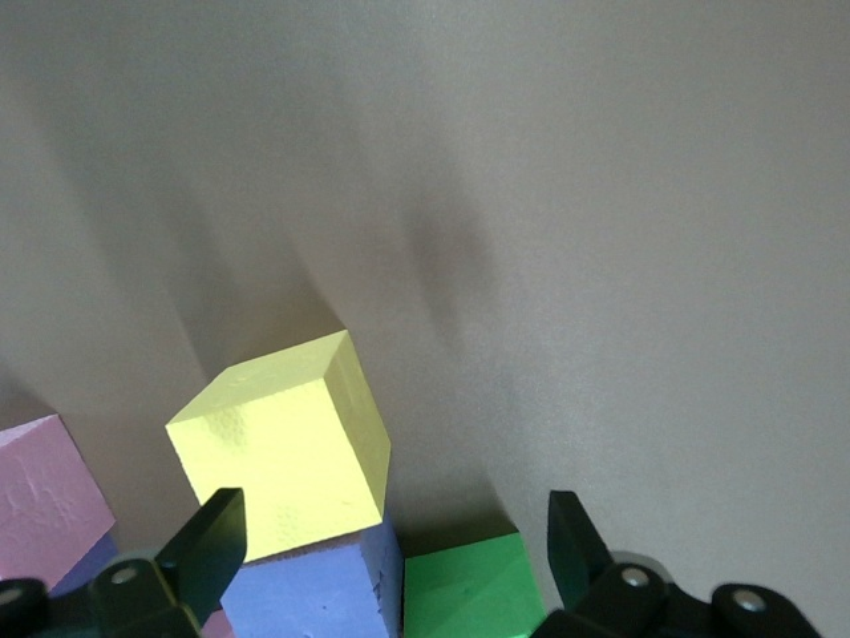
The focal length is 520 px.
### Estimate the distance from the camera to the yellow block seen at (284,428). A rough figure will do.
17 centimetres.

### Depth reading at the purple block seen at (335,588)? A rough figure will do.
19 centimetres.

### vertical offset, wrist-cam image, gripper line to the purple block seen at (335,588)
A rough figure will do.
4 centimetres down.

